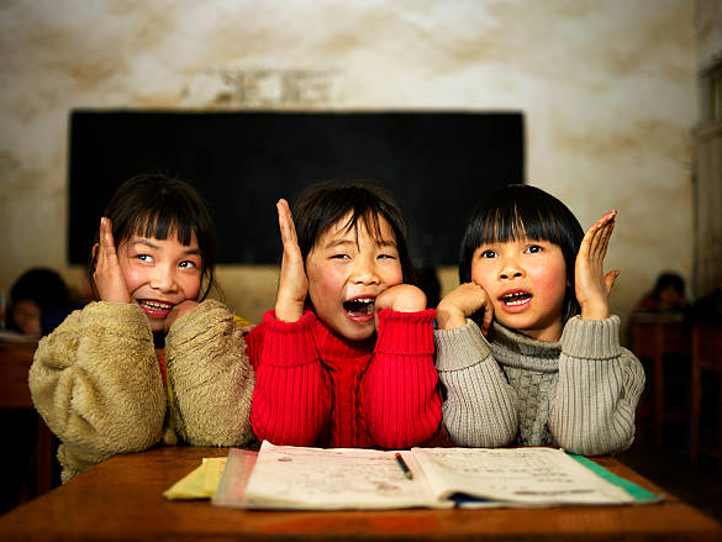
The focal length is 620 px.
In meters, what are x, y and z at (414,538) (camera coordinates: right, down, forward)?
(0.05, 0.25, 0.59)

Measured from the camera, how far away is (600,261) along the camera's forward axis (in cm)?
116

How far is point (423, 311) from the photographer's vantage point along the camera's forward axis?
107cm

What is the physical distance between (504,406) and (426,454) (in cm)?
25

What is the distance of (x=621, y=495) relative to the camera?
692 mm

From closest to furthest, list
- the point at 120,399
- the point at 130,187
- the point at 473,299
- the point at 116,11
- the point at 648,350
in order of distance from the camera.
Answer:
1. the point at 120,399
2. the point at 473,299
3. the point at 130,187
4. the point at 648,350
5. the point at 116,11

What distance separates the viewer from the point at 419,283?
4.81ft

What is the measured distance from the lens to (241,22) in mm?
5373

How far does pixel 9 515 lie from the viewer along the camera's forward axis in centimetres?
65

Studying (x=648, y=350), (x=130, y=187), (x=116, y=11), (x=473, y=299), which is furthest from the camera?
(x=116, y=11)

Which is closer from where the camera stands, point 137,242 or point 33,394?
point 33,394

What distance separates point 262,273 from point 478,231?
163 inches

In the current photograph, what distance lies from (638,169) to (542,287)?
4796mm

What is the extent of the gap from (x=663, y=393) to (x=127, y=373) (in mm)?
4090

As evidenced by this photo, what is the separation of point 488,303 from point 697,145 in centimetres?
511

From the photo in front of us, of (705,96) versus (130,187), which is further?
(705,96)

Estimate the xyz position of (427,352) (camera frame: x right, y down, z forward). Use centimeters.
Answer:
(11, 14, 107)

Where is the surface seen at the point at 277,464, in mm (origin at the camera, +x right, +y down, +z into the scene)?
(-108, 249, 794)

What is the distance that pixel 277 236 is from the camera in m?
5.23

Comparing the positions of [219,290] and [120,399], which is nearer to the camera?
[120,399]

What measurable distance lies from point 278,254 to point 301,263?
408 cm

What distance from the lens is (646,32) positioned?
5432mm

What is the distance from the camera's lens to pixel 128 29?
5358 mm
